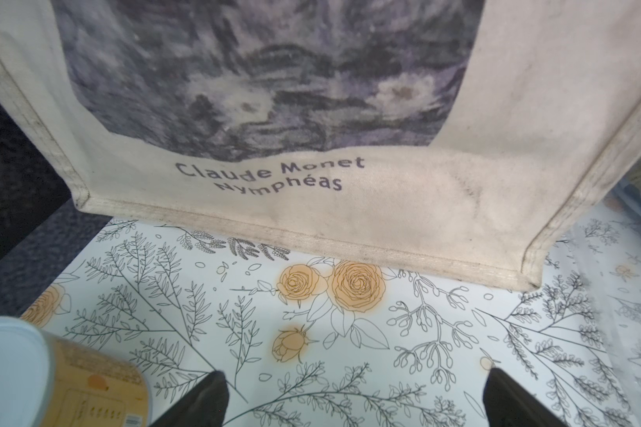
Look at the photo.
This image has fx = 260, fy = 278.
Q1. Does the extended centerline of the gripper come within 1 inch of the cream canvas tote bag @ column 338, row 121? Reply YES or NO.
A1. NO

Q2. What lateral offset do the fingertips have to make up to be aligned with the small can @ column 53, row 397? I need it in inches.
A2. Left 4.1 inches

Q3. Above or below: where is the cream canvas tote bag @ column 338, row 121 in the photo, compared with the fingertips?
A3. Above

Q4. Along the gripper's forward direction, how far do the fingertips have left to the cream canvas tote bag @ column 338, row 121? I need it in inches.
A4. Approx. 2.1 inches

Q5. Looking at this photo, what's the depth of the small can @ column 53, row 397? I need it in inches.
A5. Approx. 3.7 inches

